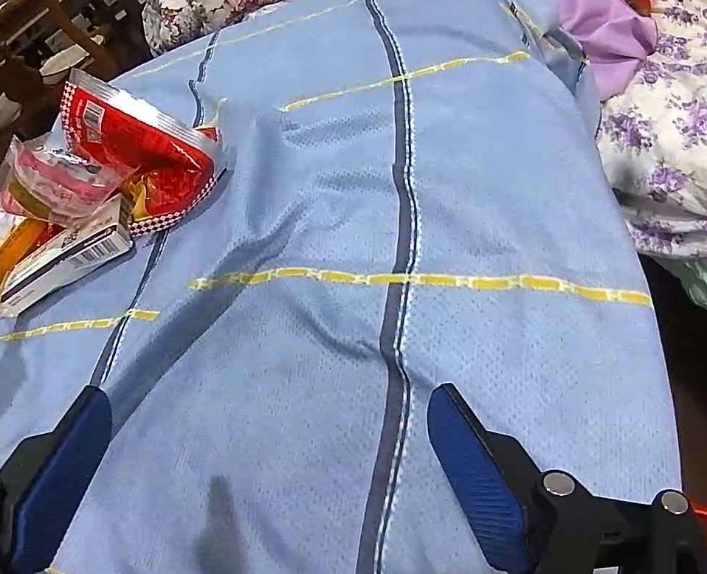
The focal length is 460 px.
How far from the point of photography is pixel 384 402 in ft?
0.51

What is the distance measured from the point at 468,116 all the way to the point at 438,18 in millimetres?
125

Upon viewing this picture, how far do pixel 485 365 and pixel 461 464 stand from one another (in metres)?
0.06

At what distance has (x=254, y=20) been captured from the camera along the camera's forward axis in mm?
398

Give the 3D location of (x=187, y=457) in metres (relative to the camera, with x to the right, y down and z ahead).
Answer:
(-0.064, 0.069, 0.164)

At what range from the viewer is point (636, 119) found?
0.38 meters

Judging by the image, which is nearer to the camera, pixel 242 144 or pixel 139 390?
pixel 139 390

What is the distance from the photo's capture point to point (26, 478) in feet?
0.21

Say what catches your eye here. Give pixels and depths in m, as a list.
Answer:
- red bag [136, 143]: 0.222 m
- sheet [343, 209]: 0.208 m

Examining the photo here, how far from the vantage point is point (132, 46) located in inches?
63.14

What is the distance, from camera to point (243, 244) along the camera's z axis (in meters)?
0.20

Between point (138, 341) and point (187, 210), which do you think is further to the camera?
point (187, 210)

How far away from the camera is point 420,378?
0.16 meters

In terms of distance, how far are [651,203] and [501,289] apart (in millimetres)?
333

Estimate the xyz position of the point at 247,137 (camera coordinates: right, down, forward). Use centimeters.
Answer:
(-5.8, -8.5, 24.3)

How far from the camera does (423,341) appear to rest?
163mm

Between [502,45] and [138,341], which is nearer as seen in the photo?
[138,341]

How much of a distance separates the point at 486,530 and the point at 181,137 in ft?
0.75
